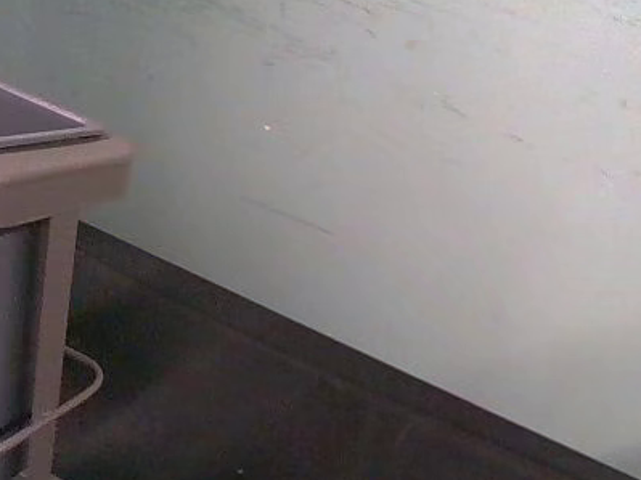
Input: In terms of distance from the camera, does the point at column 195, row 286 exceed the point at column 511, row 222? Reply YES or NO.
Output: NO.
Input: Length of the straight line joining the point at column 511, row 222 and the point at column 58, row 56? I need it in centimetres.
Output: 58.0 cm.
Input: the camera and the point at column 214, row 288 less than 20 cm apart? Reply YES or NO.
Output: NO.
Input: Can you measure the point at column 341, row 21 to the point at column 214, row 288? I need it in centimetres.
Output: 35.2 cm.
Input: From the camera's point of view, is the point at column 61, row 220 or the point at column 39, row 124 farther away?
Output: The point at column 39, row 124.
Input: Is the distance from the camera to the point at column 341, row 21 smaller than the distance from the camera to the point at column 58, row 56? Reply YES or NO.
Output: YES.
Input: What is the Euclidean distance between the point at column 195, row 286 and the point at column 39, row 124? I need it in centimetres.
Output: 27.0 cm.
